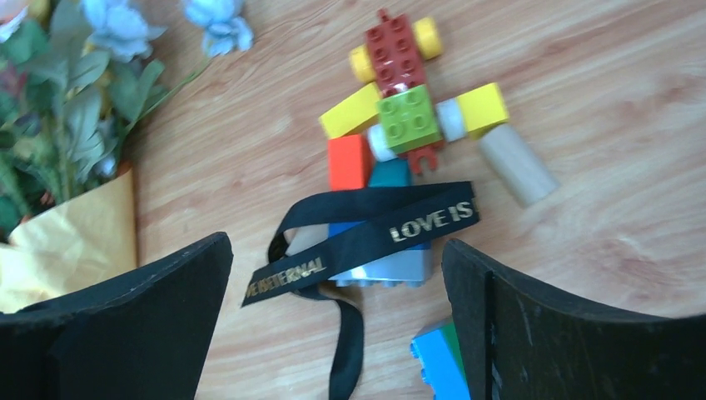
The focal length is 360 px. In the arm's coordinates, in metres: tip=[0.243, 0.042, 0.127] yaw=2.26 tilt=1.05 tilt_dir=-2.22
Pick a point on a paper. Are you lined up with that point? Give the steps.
Paper: pixel (72, 249)
Going straight down, the gripper lands at: (389, 242)
Offset right in the picture ~ -0.277 m
Offset up in the picture ~ -0.005 m
Picture right, in the arm's axes = (cos(yaw), sin(yaw)) = (cos(2.26), sin(2.26)) = (-0.636, 0.772)
Picture up, in the arm's axes = (-sin(yaw), cos(yaw)) = (-0.772, -0.636)
Move = offset right * picture right + offset up * picture up = -0.277 * (-0.636, 0.772) + (-0.005) * (-0.772, -0.636) = (0.180, -0.211) m
Target = tip + move = (0.243, 0.042) + (0.180, -0.211) = (0.423, -0.169) m
Distance to move = sqrt(0.180**2 + (-0.211)**2) = 0.277 m
Lined up (within 0.02 m)? 0.277 >= 0.02, so no
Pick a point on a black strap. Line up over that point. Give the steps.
Black strap: pixel (413, 214)
Going straight down, the gripper lands at: (389, 242)
Offset right in the picture ~ 0.014 m
Offset up in the picture ~ 0.017 m
Picture right, in the arm's axes = (cos(yaw), sin(yaw)) = (cos(2.26), sin(2.26)) = (-0.636, 0.772)
Picture up, in the arm's axes = (-sin(yaw), cos(yaw)) = (-0.772, -0.636)
Move = offset right * picture right + offset up * picture up = 0.014 * (-0.636, 0.772) + 0.017 * (-0.772, -0.636) = (-0.022, 0.000) m
Target = tip + move = (0.243, 0.042) + (-0.022, 0.000) = (0.221, 0.042) m
Distance to move = sqrt((-0.022)**2 + 0.000**2) = 0.022 m
Lined up before the move (within 0.02 m)? 0.022 >= 0.02, so no
